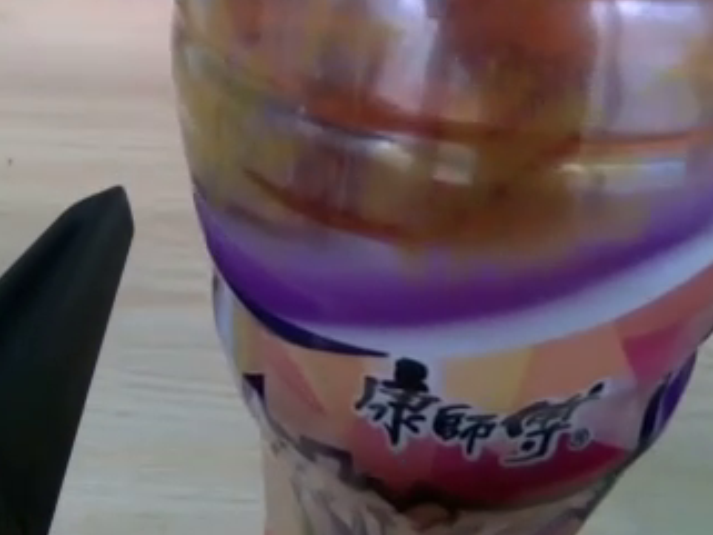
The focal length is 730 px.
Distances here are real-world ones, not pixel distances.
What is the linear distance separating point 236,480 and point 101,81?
0.26 meters

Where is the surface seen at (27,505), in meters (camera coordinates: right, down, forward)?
(-0.038, 0.027, 0.085)

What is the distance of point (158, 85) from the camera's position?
1.286 feet

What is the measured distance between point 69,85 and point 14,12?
0.11m

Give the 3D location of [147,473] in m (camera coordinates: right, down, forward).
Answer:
(-0.063, 0.063, 0.225)

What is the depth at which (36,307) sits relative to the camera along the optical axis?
0.300 ft

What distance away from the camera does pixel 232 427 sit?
0.24 metres

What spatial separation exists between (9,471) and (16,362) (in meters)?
0.01

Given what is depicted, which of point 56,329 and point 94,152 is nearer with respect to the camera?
point 56,329

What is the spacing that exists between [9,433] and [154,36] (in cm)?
39.8

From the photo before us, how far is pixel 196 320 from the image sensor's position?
0.27m

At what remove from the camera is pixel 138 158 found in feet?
1.13

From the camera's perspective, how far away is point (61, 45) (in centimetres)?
42.2

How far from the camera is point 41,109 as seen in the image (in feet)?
1.22

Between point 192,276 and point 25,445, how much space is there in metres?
0.20

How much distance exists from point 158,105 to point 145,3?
0.433 ft

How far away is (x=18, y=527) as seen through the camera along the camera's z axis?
8.3cm

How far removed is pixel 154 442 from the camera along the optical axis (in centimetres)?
23.3

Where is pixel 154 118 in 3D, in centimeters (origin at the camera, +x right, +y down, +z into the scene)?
(-10.2, -7.5, 36.8)
